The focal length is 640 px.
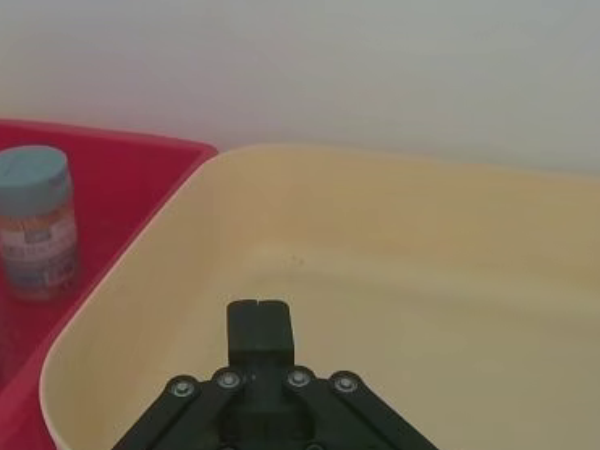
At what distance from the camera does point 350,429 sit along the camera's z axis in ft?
0.43

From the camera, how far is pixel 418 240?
40.0 centimetres

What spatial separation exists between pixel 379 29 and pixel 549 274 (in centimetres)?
17.6

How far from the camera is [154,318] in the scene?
1.022 ft

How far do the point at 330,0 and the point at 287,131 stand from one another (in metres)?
0.09

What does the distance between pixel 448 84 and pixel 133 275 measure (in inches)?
8.77

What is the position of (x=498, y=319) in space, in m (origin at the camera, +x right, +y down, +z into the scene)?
(0.111, 0.053, 0.376)

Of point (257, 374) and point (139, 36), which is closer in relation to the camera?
point (257, 374)

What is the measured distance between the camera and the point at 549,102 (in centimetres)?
37.9

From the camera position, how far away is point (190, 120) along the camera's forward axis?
44.6 centimetres

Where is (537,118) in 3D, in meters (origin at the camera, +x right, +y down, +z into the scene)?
(0.139, -0.063, 0.386)

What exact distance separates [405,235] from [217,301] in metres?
0.12

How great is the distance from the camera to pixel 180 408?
13.8 cm

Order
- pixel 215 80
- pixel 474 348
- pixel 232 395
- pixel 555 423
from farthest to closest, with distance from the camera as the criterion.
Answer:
pixel 215 80
pixel 474 348
pixel 555 423
pixel 232 395

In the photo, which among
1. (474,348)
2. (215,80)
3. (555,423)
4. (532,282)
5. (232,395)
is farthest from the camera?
(215,80)

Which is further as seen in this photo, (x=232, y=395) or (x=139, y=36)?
(x=139, y=36)

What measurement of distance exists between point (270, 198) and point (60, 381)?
0.21 meters

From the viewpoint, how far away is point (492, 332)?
0.37m

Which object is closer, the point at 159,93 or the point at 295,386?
the point at 295,386

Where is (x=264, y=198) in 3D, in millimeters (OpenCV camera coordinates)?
(-23, -17, 403)

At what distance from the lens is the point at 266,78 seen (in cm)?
41.8

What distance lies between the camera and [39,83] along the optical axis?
1.495ft

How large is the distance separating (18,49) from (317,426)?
1.356 feet
